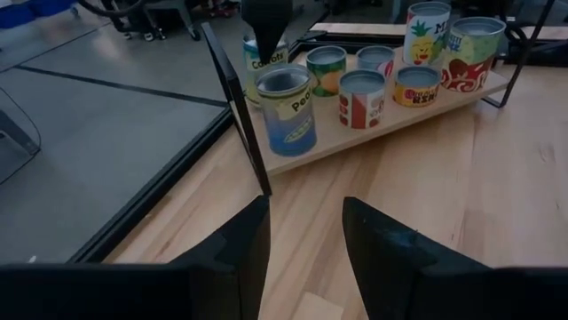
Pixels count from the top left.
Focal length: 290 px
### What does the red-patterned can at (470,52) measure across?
Around 0.061 m, I'd say.

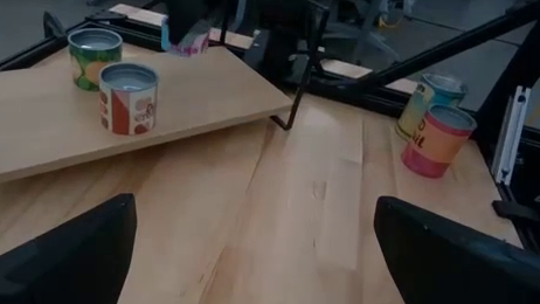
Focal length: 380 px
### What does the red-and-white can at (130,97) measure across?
Around 0.059 m, I'd say.

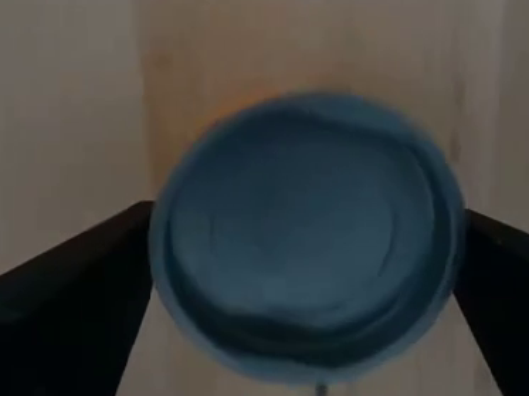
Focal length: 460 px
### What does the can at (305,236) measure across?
Around 0.060 m, I'd say.

